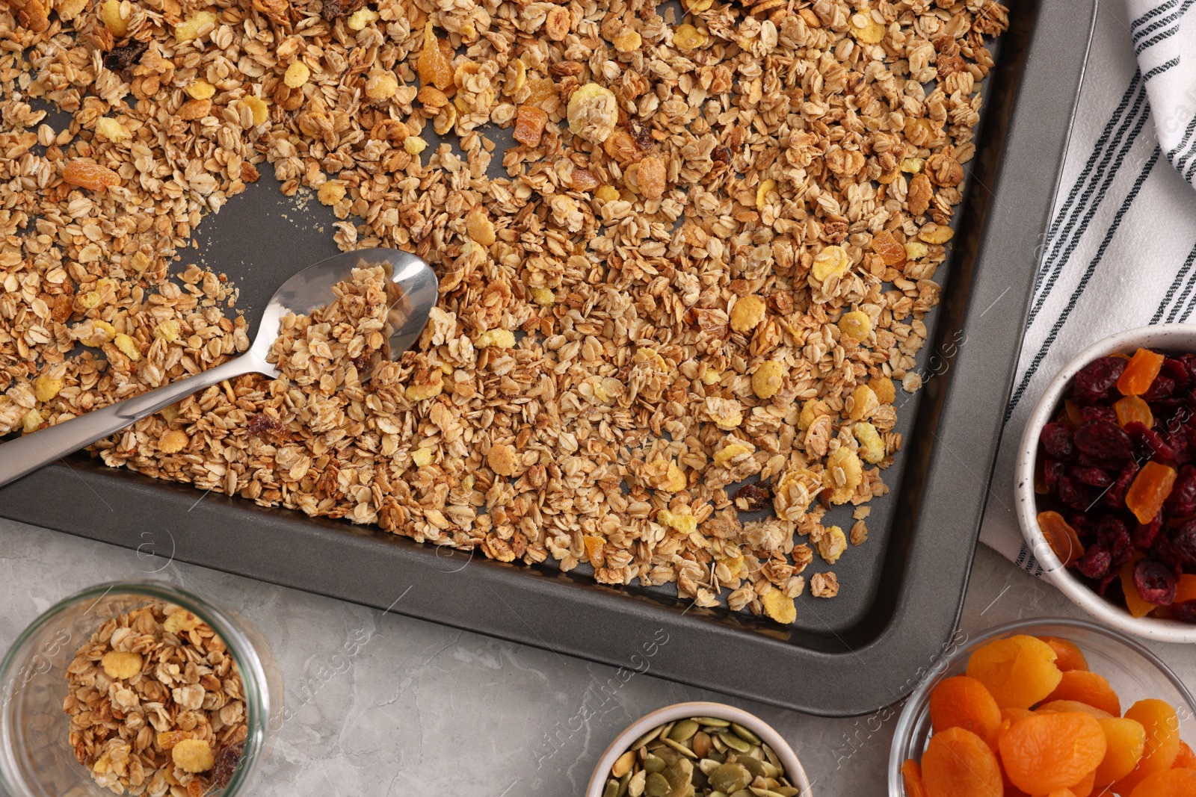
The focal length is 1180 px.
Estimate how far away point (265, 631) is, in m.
0.514
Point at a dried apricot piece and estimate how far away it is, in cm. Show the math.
Pixel: (1016, 671)
Edge pixels: (968, 661), (1060, 679)
Size in the image = √((1060 − 968)² + (679 − 661)²) = 94 px
Real size ≈ 3.7 cm
Depth = focal length × real size / size in the image = 1180 × 3.7 / 94 = 46.4 cm
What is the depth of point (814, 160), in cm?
49.2
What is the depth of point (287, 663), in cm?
51.4
